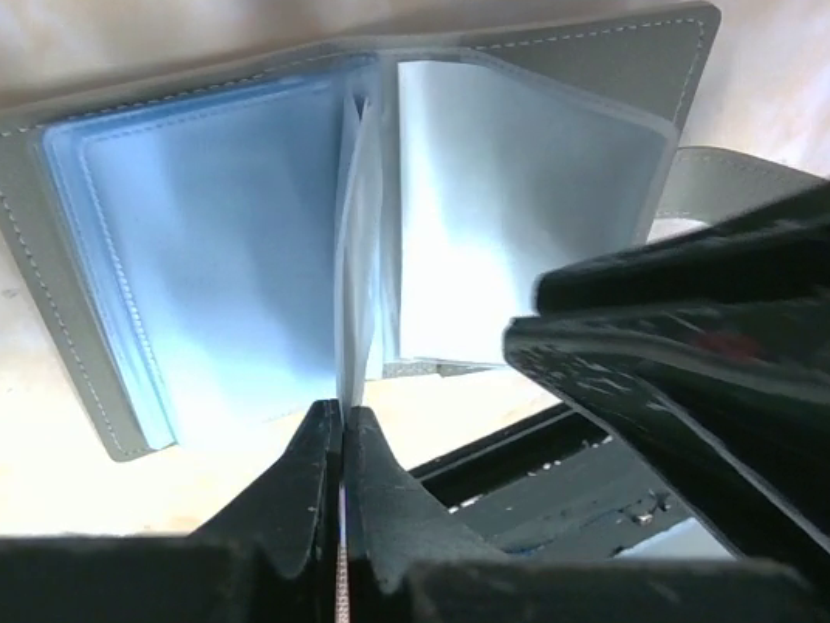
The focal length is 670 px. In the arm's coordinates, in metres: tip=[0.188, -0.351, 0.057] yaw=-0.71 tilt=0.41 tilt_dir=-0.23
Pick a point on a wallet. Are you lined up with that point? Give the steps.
Wallet: pixel (290, 216)
Where the gripper would land: (289, 322)
Offset right in the picture ~ 0.002 m
Offset up in the picture ~ 0.032 m
Picture right, in the arm's axes = (cos(yaw), sin(yaw)) = (cos(-0.71), sin(-0.71)) = (0.758, -0.652)
Picture up, in the arm's axes = (-sin(yaw), cos(yaw)) = (0.652, 0.758)
Move = offset right * picture right + offset up * picture up = 0.002 * (0.758, -0.652) + 0.032 * (0.652, 0.758) = (0.022, 0.023) m
Goal = tip + move = (0.188, -0.351) + (0.022, 0.023) = (0.210, -0.328) m
Distance to move = sqrt(0.022**2 + 0.023**2) = 0.032 m
Lined up (within 0.02 m)? 0.032 >= 0.02, so no
